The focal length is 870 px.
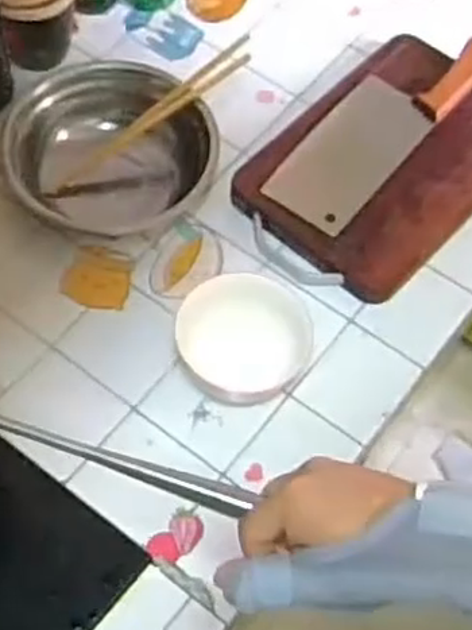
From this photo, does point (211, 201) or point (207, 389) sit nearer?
point (207, 389)

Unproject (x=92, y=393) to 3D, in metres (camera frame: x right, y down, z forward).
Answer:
(-0.127, 0.069, 0.762)

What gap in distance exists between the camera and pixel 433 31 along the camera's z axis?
1.014 meters

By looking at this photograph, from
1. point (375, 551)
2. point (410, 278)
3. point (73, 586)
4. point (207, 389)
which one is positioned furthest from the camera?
point (410, 278)

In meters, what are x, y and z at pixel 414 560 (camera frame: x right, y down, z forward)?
(0.089, 0.123, 0.434)

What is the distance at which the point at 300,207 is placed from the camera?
0.852m

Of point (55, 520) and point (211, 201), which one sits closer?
point (55, 520)

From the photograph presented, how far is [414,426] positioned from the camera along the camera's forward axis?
1.606 metres

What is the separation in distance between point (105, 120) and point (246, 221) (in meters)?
0.167

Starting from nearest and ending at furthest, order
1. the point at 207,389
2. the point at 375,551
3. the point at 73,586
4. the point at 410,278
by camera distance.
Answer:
the point at 375,551
the point at 73,586
the point at 207,389
the point at 410,278

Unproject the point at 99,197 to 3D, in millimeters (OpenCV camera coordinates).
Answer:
(-137, -115, 876)

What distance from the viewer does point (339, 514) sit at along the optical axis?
1.496 ft

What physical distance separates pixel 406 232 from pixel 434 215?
3.7 centimetres

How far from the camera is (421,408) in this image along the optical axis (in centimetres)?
170.9

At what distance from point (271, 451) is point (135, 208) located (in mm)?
291

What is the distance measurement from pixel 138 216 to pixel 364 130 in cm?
23.6

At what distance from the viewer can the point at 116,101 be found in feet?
2.821

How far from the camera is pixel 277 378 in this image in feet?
2.468

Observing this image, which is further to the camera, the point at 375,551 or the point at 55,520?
the point at 55,520

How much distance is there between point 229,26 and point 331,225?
11.79 inches

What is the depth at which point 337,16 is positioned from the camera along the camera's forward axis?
40.07 inches

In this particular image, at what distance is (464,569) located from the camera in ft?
1.412

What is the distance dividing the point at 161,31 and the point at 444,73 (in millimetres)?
306
